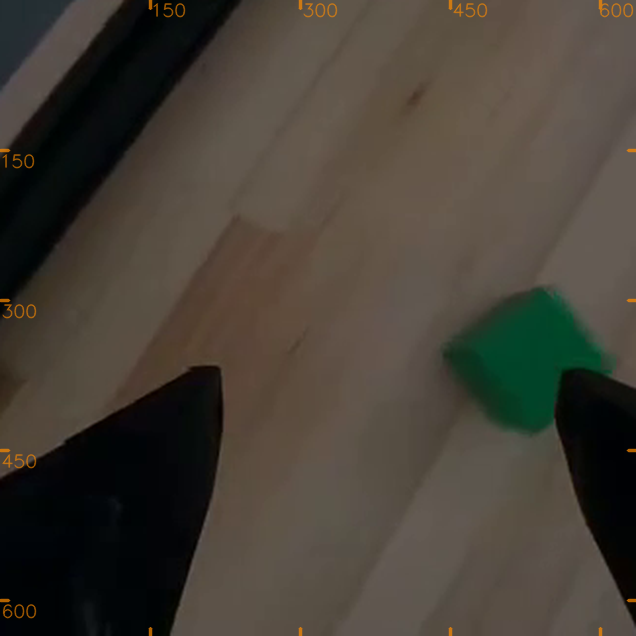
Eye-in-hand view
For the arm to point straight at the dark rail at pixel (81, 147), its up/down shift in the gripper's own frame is 3 cm up.
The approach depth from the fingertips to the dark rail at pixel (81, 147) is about 8 cm.
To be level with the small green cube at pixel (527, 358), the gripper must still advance 6 cm.
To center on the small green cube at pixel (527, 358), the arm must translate right.
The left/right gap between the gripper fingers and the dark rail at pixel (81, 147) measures 8 cm left.
